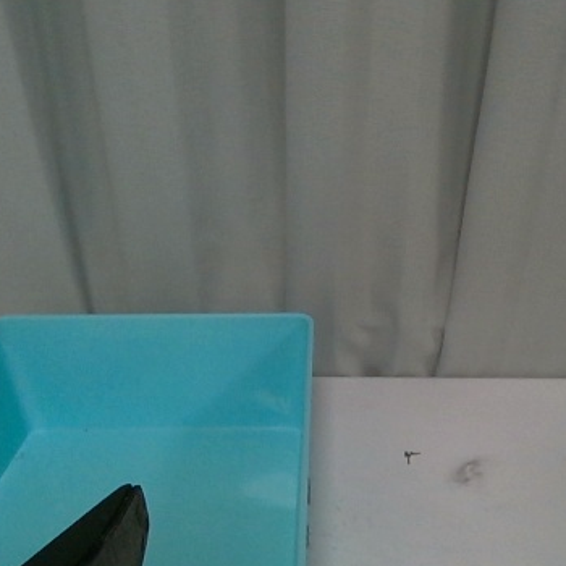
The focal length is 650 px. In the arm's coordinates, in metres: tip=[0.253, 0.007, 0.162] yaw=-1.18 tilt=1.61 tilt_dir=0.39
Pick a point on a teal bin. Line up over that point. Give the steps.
Teal bin: pixel (144, 442)
Going straight down, the gripper lands: below the image
Gap right in the image ≈ -0.153 m
Gap up in the image ≈ 0.339 m
Image right, in the arm's axes = (cos(yaw), sin(yaw)) = (cos(-1.18), sin(-1.18)) = (0.381, -0.925)
Image up, in the arm's axes = (-sin(yaw), cos(yaw)) = (0.925, 0.381)
Move = gap right * image right + gap up * image up = -0.153 * (0.381, -0.925) + 0.339 * (0.925, 0.381) = (0.255, 0.271) m
New position = tip + move = (0.253, 0.007) + (0.255, 0.271) = (0.508, 0.278) m
Length of the move = sqrt(0.255^2 + 0.271^2) = 0.372 m
Lined up to begin with (within 0.02 m)? 0.372 >= 0.02, so no
